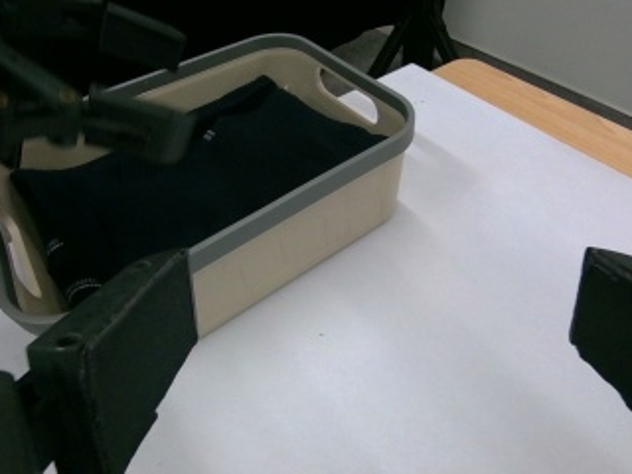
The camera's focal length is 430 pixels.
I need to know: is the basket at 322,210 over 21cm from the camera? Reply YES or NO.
YES.

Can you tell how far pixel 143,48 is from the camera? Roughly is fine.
About 25cm.

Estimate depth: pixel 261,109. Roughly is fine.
About 37cm.

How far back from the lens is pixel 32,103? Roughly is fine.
About 18cm.

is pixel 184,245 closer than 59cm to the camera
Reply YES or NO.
YES.

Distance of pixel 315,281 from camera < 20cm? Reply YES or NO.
NO.

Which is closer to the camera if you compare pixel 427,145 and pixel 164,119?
Pixel 164,119.

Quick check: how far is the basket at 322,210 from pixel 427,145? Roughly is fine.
About 17cm.

